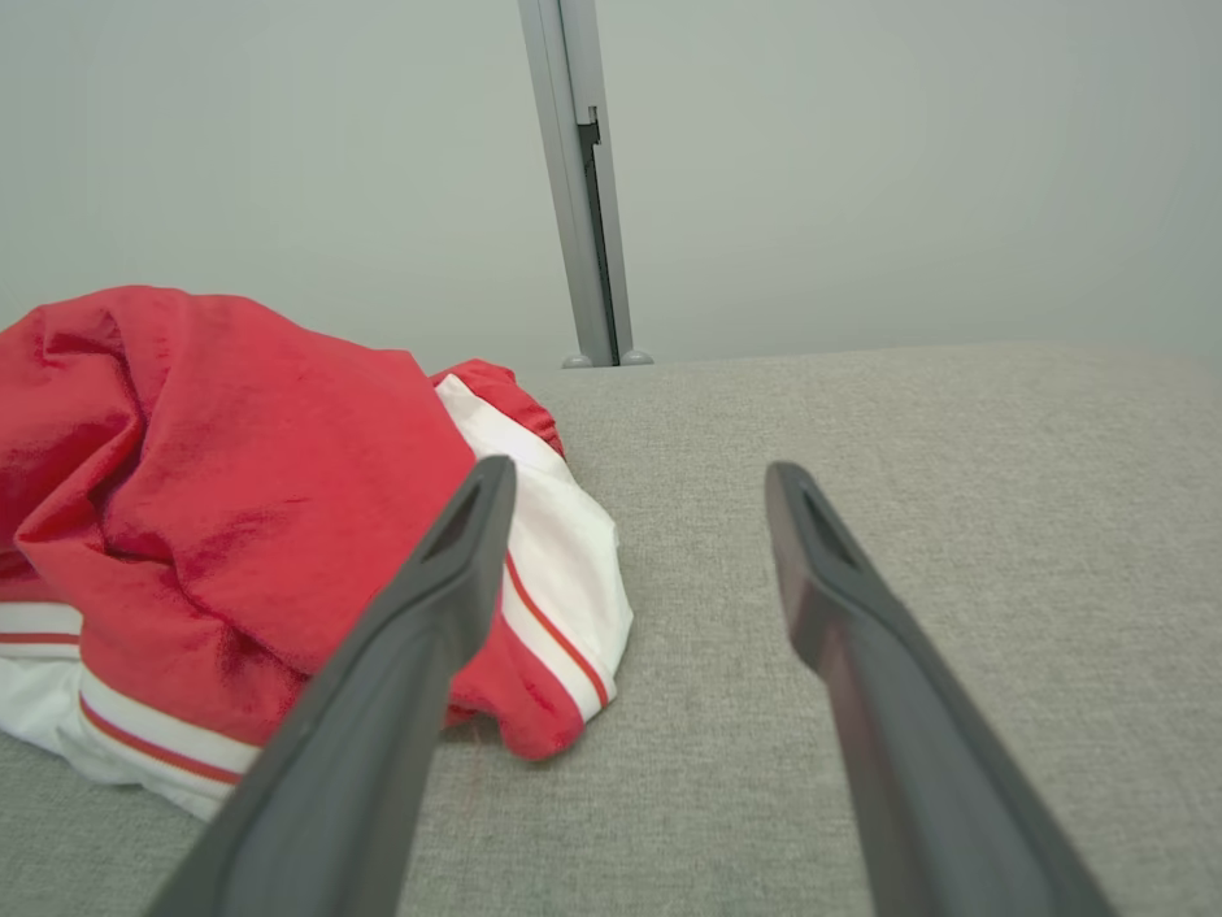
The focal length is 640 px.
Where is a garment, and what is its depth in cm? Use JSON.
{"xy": [211, 489], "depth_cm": 20.3}
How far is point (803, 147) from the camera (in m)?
0.601
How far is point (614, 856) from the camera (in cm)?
16.8
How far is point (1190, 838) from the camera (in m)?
0.157
